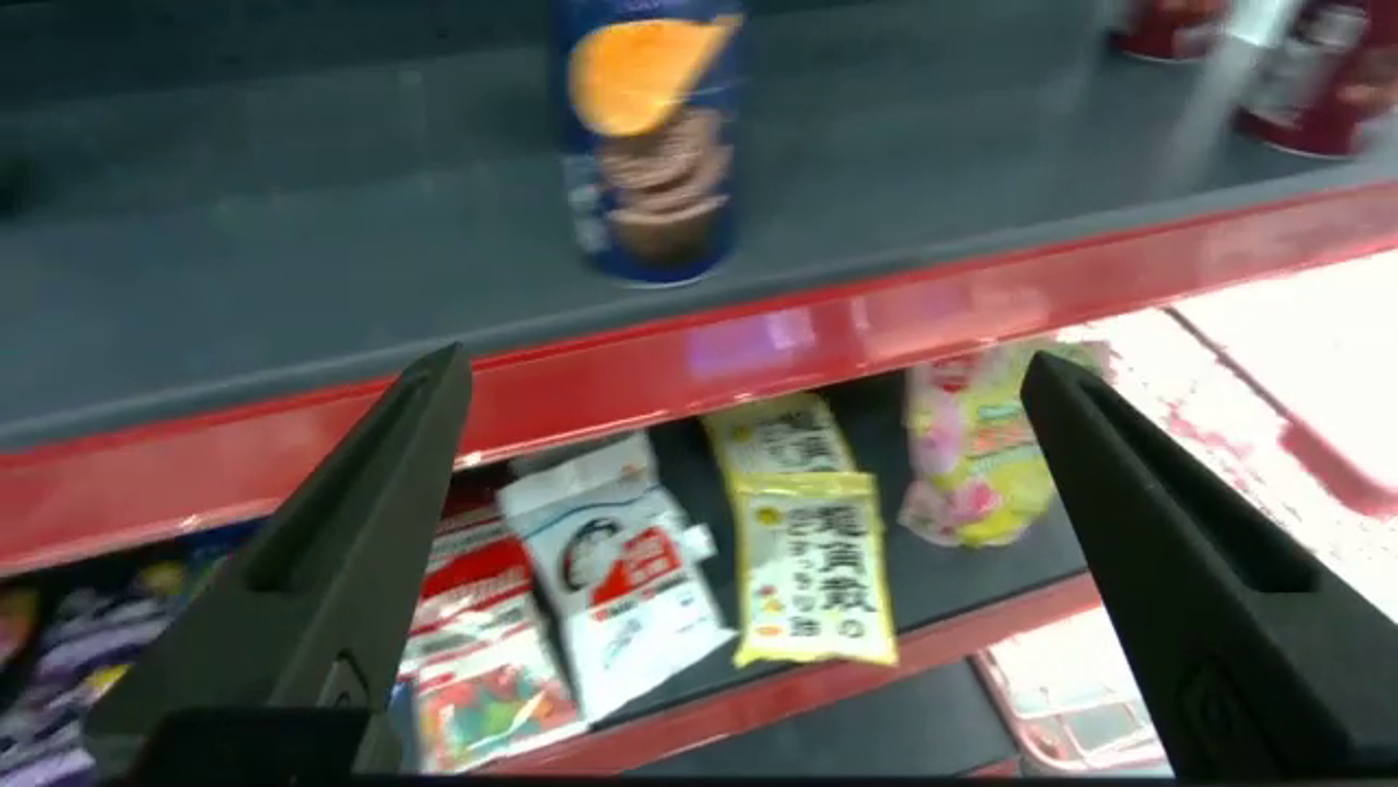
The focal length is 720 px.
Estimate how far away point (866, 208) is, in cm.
31.7
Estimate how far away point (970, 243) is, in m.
0.300
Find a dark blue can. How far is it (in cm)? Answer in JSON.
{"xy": [647, 51], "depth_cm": 21.7}
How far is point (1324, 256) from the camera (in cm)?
34.8
